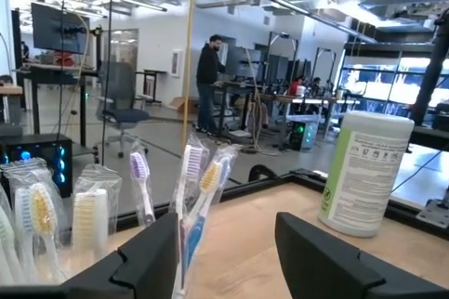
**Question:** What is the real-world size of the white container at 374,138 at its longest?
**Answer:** 0.210 m.

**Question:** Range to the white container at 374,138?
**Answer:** 0.482 m.

